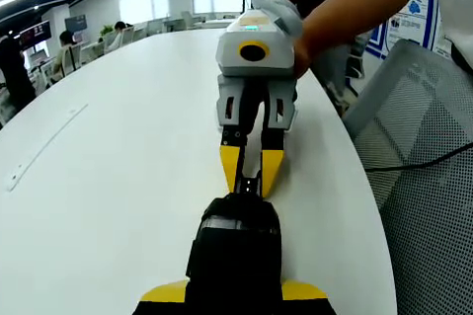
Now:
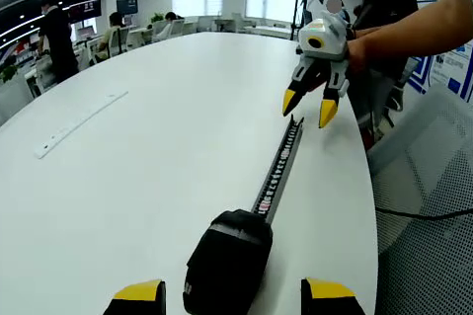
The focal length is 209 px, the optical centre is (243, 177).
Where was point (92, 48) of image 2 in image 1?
[47, 73]
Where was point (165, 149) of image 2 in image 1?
[135, 153]
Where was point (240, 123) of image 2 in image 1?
[209, 113]
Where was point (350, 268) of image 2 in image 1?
[356, 236]
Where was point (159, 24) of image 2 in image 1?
[109, 35]
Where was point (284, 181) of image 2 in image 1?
hidden
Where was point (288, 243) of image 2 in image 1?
[288, 224]
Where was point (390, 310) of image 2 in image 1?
[407, 270]
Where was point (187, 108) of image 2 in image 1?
[150, 108]
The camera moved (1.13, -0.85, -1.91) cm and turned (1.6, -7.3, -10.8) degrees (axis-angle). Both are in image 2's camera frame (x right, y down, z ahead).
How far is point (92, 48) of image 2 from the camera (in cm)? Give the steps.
In image 1: (47, 73)
Lens distortion: too large to triangulate
Depth by eye ≈ 226.6 cm
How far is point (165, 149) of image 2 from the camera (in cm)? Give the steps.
In image 1: (135, 153)
Lens distortion: too large to triangulate
Depth by eye ≈ 30.3 cm
